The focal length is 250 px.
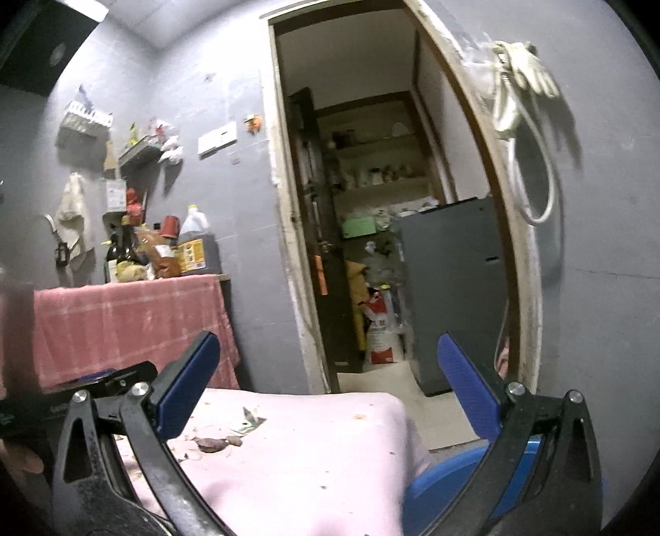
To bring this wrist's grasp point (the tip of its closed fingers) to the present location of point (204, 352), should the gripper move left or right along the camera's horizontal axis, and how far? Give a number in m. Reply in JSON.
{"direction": "left", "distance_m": 0.053}

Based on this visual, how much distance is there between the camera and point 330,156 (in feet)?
6.52

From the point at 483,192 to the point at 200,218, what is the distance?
1313mm

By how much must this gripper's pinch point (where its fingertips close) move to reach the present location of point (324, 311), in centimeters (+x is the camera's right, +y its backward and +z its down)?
(-0.5, -72.8, 13.2)

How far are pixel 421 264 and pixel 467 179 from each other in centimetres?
74.0

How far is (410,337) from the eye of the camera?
121.2cm

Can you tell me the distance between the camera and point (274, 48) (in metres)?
0.80

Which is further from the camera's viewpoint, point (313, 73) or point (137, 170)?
point (313, 73)

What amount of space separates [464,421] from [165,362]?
3.437 ft

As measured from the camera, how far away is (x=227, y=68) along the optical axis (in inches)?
31.72

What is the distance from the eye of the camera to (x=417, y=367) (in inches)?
41.66

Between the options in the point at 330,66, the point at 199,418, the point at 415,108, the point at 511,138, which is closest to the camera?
the point at 199,418

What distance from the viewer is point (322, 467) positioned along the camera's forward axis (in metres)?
0.19

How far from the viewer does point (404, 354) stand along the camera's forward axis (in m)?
1.54

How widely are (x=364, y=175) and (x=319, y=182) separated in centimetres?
57.2

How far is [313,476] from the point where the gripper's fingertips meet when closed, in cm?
18.0

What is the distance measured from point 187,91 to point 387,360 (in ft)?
6.23

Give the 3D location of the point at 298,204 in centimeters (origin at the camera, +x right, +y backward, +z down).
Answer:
(-8.6, -79.2, -18.4)

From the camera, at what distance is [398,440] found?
0.775 ft

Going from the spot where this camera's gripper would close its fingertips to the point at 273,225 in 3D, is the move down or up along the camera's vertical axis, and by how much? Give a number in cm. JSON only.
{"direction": "up", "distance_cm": 14.8}

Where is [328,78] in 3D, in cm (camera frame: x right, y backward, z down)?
(2.4, -159.0, -143.0)

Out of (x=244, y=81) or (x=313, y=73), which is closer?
(x=244, y=81)

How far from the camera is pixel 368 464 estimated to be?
0.19m

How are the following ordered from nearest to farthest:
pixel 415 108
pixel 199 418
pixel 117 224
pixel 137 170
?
pixel 199 418
pixel 117 224
pixel 137 170
pixel 415 108

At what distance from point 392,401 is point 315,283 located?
53.8 centimetres

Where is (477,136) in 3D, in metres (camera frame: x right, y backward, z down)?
(0.530, -0.683, -0.437)
